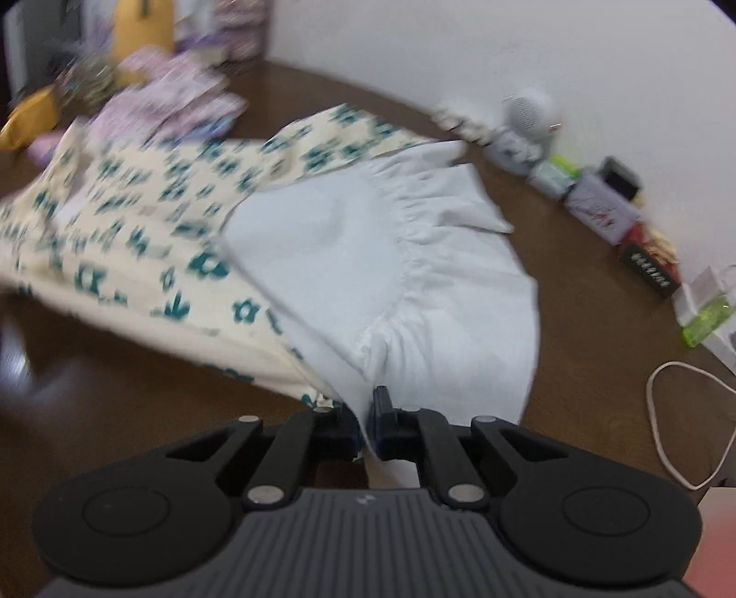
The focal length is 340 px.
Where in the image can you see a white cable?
(654, 423)

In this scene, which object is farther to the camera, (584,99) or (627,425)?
(584,99)

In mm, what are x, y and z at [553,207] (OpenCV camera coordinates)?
(264, -151, 423)

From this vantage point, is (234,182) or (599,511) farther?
(234,182)

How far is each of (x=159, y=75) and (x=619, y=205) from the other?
2.455ft

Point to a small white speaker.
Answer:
(524, 112)

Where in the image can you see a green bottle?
(704, 316)

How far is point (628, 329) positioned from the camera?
0.302 metres

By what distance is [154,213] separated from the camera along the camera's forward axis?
269 mm

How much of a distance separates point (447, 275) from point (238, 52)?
0.759 m

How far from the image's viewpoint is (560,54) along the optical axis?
33.7 cm

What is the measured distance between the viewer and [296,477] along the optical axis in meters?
0.061

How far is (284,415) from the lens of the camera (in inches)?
7.22

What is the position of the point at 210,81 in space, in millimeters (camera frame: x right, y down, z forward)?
(-262, -388, 435)

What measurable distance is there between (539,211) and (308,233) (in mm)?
310

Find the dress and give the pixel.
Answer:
[322, 239]

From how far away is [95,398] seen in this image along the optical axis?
17.2cm

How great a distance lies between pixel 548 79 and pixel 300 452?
56.8 cm

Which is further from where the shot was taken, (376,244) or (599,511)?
(376,244)

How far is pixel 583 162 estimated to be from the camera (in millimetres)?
421

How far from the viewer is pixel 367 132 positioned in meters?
0.386
